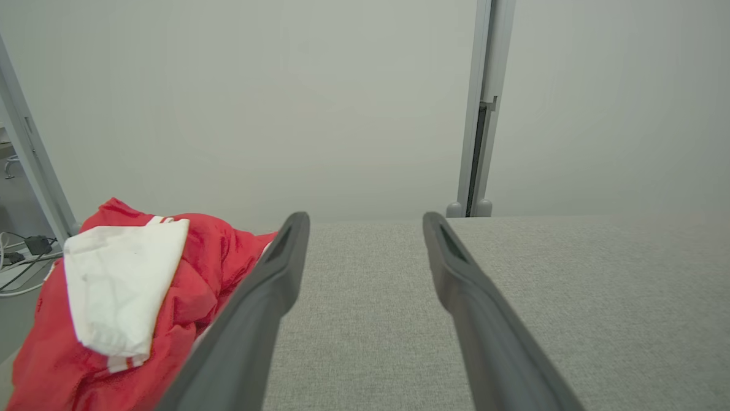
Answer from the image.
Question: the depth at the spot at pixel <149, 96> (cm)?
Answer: 72.0 cm from the camera.

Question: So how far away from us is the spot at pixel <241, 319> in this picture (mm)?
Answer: The spot at pixel <241, 319> sits about 70 mm away.

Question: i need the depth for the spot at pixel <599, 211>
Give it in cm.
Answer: Roughly 81.2 cm from the viewpoint.

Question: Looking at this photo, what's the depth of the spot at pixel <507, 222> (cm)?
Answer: 45.0 cm.

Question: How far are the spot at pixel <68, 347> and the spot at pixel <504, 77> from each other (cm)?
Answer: About 81.6 cm.

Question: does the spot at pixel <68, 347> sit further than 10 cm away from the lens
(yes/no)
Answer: Yes

